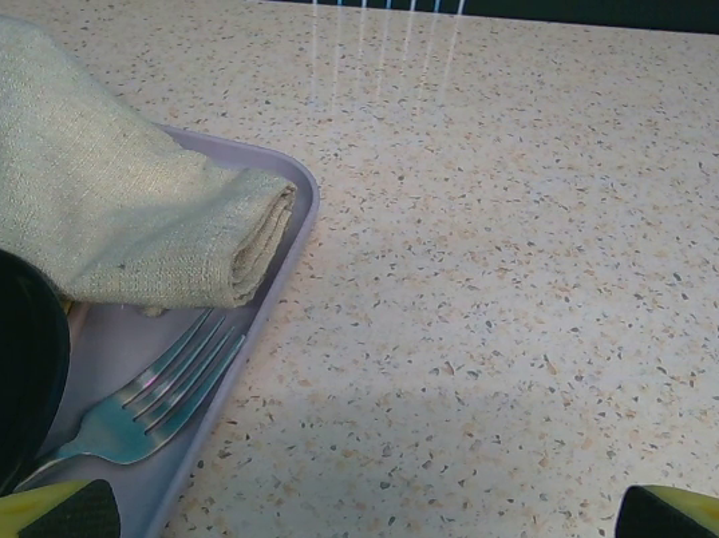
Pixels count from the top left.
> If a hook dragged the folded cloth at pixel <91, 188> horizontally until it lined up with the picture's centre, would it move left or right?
right
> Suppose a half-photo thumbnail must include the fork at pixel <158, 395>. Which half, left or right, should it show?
left
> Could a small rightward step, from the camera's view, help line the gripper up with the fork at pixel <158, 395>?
no
